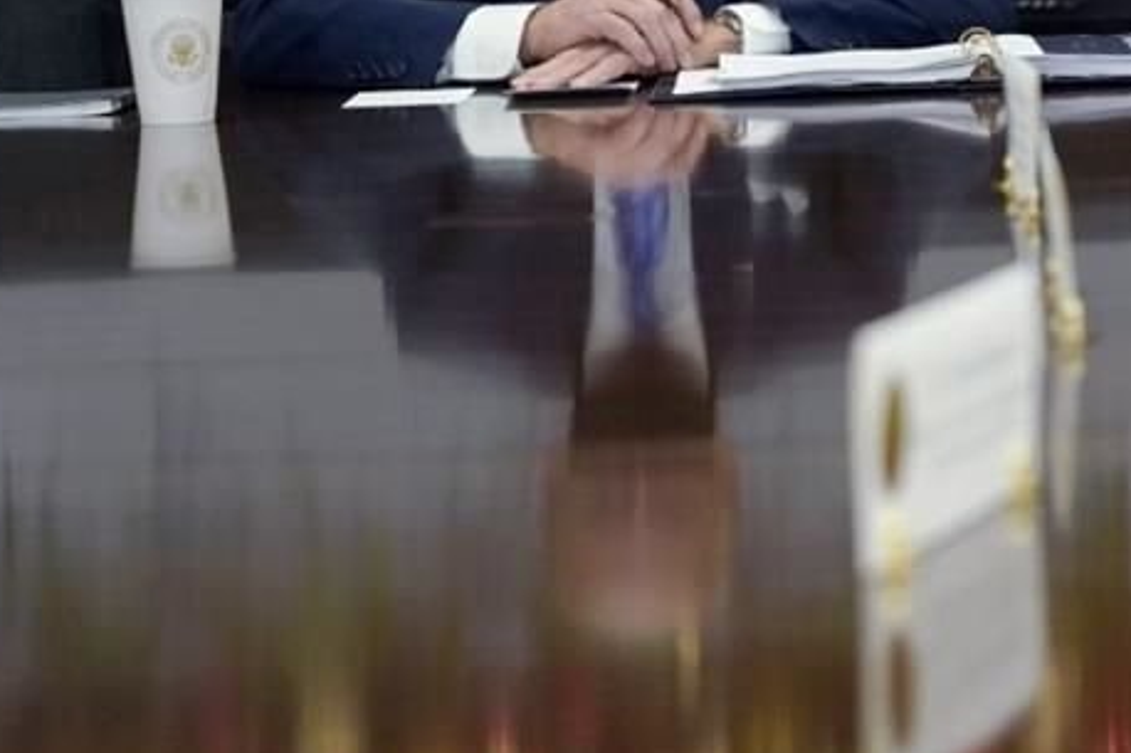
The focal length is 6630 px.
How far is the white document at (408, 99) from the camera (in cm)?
554.3
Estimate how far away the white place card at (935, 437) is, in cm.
212.4
